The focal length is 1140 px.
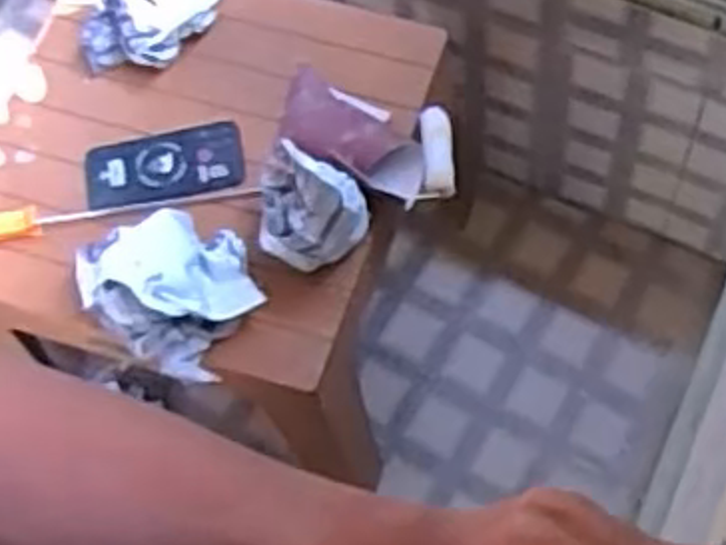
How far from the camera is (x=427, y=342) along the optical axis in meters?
1.648

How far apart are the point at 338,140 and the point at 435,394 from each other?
0.537 m

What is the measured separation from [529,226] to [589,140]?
0.208m

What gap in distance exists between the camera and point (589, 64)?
1.372m

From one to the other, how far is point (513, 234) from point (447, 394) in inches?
10.18

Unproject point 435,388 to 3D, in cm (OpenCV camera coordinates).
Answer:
(10.5, 16.2, 162.5)

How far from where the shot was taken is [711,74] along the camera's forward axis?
1280 mm

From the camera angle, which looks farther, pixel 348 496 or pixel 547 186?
pixel 547 186

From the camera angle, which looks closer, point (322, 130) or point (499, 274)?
point (322, 130)

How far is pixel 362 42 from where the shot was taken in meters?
1.318

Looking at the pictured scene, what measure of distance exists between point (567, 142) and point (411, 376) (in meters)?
0.395

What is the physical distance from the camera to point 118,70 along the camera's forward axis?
1300mm

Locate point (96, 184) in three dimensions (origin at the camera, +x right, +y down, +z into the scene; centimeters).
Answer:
(-27.7, -9.4, 123.8)

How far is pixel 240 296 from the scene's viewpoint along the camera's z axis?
45.13 inches

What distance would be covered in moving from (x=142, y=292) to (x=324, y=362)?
190mm

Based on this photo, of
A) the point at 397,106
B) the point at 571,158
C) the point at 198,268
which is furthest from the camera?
the point at 571,158

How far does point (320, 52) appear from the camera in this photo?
1.316 meters

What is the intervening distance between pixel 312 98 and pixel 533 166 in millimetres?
487

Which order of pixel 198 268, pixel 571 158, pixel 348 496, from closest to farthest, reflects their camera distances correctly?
pixel 348 496, pixel 198 268, pixel 571 158

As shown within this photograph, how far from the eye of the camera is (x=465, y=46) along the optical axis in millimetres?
1465

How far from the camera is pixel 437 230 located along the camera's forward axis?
1.705 metres

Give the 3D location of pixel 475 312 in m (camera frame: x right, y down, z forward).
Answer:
(0.165, 0.057, 1.656)

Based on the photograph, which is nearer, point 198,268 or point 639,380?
point 198,268
